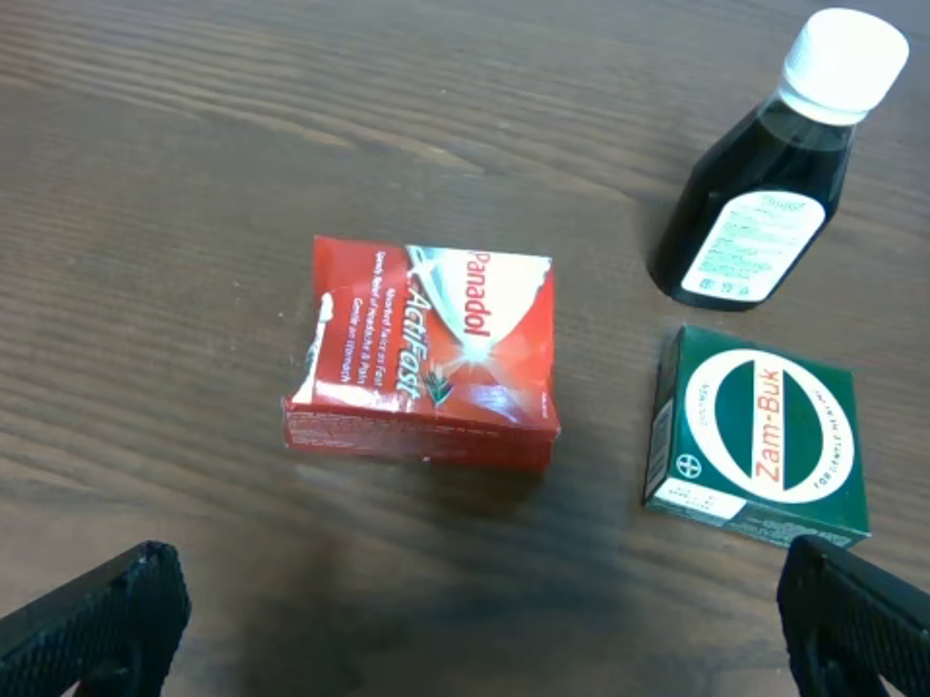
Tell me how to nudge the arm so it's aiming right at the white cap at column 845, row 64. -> right: 10.9 cm, up: 6.7 cm
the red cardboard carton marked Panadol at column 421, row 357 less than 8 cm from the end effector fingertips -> nope
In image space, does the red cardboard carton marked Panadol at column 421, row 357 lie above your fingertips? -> yep
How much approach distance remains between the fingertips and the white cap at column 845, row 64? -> roughly 12.6 cm
